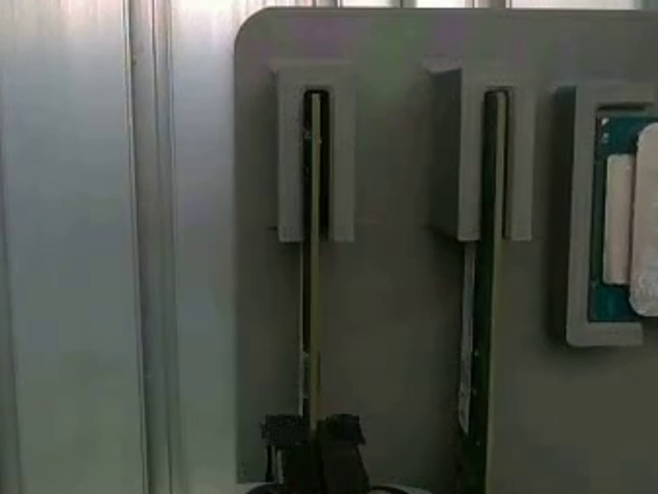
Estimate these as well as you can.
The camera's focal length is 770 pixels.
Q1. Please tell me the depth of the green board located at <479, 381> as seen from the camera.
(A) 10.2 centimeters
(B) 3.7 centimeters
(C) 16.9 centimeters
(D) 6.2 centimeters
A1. (C)

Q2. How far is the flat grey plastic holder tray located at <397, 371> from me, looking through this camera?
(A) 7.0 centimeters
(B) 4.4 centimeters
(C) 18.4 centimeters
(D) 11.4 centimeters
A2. (C)

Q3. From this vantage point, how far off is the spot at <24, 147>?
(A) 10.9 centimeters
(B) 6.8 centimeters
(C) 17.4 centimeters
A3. (C)

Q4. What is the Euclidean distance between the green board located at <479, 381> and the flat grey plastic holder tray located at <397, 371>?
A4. 2.2 centimeters

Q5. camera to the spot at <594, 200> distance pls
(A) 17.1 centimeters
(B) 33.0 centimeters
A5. (A)

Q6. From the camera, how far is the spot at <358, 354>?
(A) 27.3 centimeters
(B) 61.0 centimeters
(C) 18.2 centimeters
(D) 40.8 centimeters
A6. (C)

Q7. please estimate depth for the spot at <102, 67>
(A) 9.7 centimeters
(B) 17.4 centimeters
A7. (B)

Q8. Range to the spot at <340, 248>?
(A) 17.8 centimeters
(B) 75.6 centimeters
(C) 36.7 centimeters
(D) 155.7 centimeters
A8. (A)

